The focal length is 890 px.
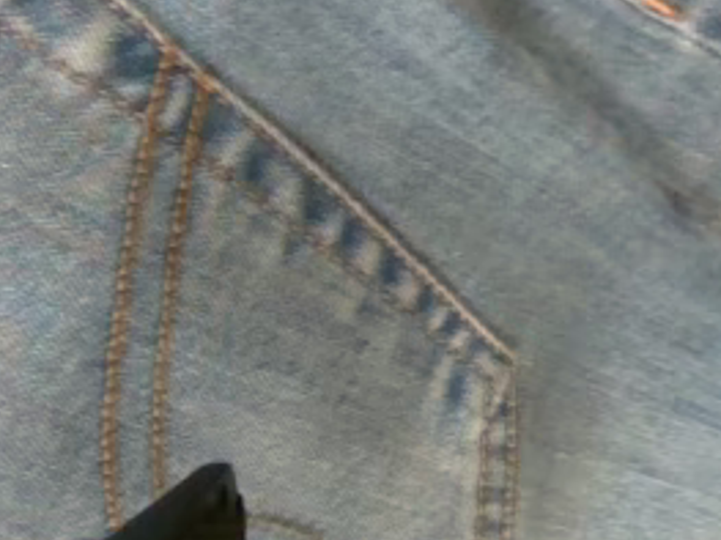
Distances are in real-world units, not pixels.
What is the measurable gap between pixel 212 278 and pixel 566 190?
68 mm

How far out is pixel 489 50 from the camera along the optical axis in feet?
0.486

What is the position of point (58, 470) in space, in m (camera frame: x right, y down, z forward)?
(-0.043, 0.028, 0.139)

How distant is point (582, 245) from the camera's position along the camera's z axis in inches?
6.73

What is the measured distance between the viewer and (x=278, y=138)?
0.457 feet

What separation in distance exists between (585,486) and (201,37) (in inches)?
4.92

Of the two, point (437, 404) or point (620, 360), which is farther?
point (620, 360)

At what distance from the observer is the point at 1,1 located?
0.123 meters

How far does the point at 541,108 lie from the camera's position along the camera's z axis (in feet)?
0.514

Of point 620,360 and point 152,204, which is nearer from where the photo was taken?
point 152,204

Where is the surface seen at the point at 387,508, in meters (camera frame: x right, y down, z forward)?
(0.006, 0.043, 0.165)

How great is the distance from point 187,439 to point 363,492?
34mm

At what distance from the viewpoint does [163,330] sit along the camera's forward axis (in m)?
0.138

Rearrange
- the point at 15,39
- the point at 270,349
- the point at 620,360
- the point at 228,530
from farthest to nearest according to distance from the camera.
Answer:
1. the point at 620,360
2. the point at 270,349
3. the point at 15,39
4. the point at 228,530

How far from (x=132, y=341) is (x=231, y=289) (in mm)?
16

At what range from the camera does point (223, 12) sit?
0.133 metres

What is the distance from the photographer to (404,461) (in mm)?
163

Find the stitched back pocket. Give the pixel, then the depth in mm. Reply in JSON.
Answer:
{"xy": [37, 330], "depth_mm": 132}
